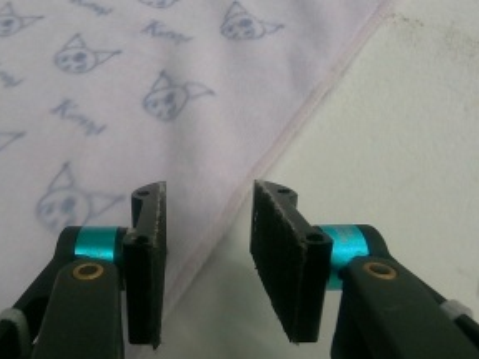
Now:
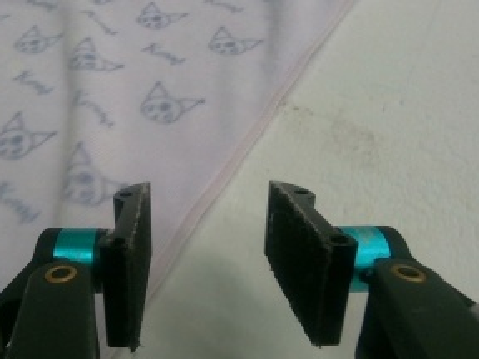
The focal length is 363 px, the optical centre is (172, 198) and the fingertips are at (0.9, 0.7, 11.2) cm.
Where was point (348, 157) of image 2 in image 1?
[465, 62]
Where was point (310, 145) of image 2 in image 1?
[423, 51]
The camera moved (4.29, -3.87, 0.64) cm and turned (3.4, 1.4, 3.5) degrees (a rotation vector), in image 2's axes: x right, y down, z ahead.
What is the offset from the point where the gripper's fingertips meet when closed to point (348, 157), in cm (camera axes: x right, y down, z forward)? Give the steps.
Same point in image 1: (465, 62)
Lens distortion: small
Corrected for the turn = (465, 62) rotated by (-3.4, -1.4, -3.5) degrees = (437, 72)
Parallax in x = 437 - 348 = 89 px
Pixels from centre = 437 - 172 = 265 px
Depth = (focal length · move right - pixels from centre · move ahead) / parallax = (363 · 4.29 - 265 · 0.64) / 89 = (1557.27 - 169.6) / 89 = 1387.67 / 89 = 15.6 cm
Right of the camera = (x - centre x) · depth / focal length = (348 - 172) · 15.6 / 363 = 7.6 cm
Down from the camera = (y - centre y) · depth / focal length = (157 - 198) · 15.6 / 363 = -1.8 cm
From the fingertips = (right, down, depth) - fingertips = (7.6, -1.8, 15.6) - (0.9, 0.7, 11.2) = (6.7, -2.5, 4.4) cm
Would closing now pinch that exact spot? no
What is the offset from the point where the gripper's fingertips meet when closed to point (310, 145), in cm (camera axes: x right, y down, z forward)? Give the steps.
Same point in image 1: (423, 51)
Lens distortion: small
Corrected for the turn = (423, 51) rotated by (-3.4, -1.4, -3.5) degrees = (396, 64)
Parallax in x = 396 - 310 = 86 px
Pixels from centre = 396 - 172 = 224 px
Depth = (focal length · move right - pixels from centre · move ahead) / parallax = (363 · 4.29 - 224 · 0.64) / 86 = (1557.27 - 143.36) / 86 = 1413.91 / 86 = 16.4 cm
Right of the camera = (x - centre x) · depth / focal length = (310 - 172) · 16.4 / 363 = 6.2 cm
Down from the camera = (y - centre y) · depth / focal length = (145 - 198) · 16.4 / 363 = -2.4 cm
From the fingertips = (right, down, depth) - fingertips = (6.2, -2.4, 16.4) - (0.9, 0.7, 11.2) = (5.3, -3.1, 5.2) cm
Would closing now pinch that exact spot? no
